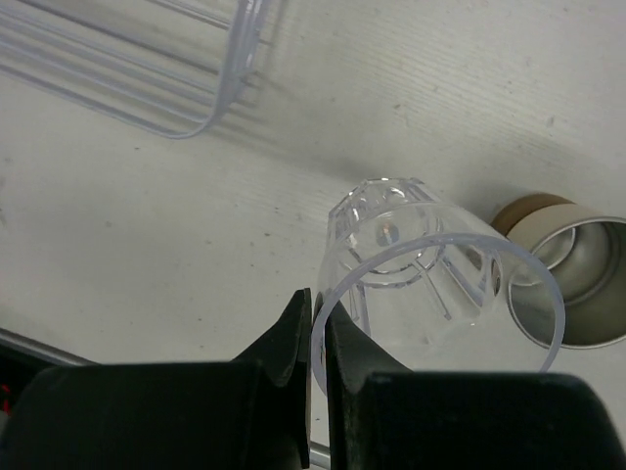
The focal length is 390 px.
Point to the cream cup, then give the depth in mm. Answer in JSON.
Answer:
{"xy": [567, 274], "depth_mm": 266}

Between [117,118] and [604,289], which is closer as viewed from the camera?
[604,289]

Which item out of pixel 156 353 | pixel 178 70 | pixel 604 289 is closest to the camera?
pixel 604 289

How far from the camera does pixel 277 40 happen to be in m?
0.25

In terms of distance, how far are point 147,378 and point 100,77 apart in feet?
1.00

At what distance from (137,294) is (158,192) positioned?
0.315 feet

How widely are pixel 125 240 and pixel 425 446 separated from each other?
0.33 meters

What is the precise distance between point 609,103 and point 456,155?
0.322 feet

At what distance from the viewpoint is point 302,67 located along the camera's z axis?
0.26 meters

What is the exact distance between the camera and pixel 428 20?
0.24 meters

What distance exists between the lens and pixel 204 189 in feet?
0.95

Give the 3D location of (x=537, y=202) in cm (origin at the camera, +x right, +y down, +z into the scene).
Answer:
(13.7, -2.5, 24.1)

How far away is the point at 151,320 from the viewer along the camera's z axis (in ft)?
1.11

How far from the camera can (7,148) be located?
11.70 inches

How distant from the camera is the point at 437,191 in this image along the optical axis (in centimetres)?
27.3

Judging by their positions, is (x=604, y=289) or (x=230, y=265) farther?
(x=230, y=265)

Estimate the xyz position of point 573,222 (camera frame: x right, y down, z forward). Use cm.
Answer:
(12.7, -0.9, 19.1)

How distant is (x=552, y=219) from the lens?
0.673 feet
